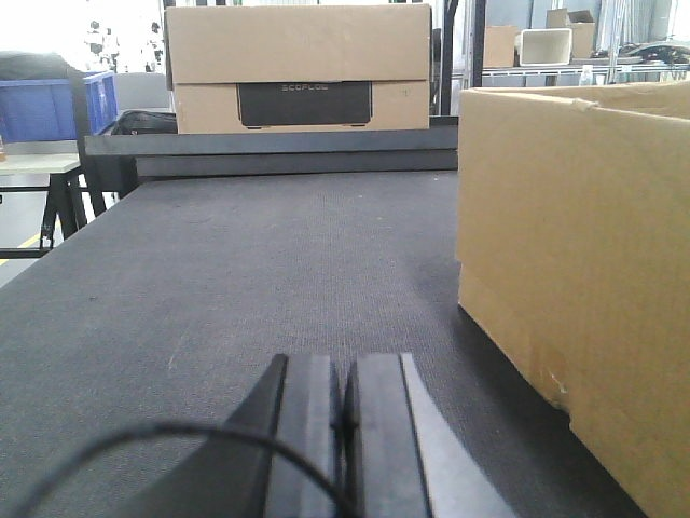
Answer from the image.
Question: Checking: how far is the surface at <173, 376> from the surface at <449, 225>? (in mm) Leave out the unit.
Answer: 440

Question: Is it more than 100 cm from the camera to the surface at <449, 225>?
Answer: No.

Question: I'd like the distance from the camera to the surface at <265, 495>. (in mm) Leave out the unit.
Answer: 65

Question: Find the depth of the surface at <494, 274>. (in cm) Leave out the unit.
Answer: 40.5

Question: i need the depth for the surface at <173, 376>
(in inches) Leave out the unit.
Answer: 15.8

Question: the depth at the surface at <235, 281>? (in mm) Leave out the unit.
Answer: 571

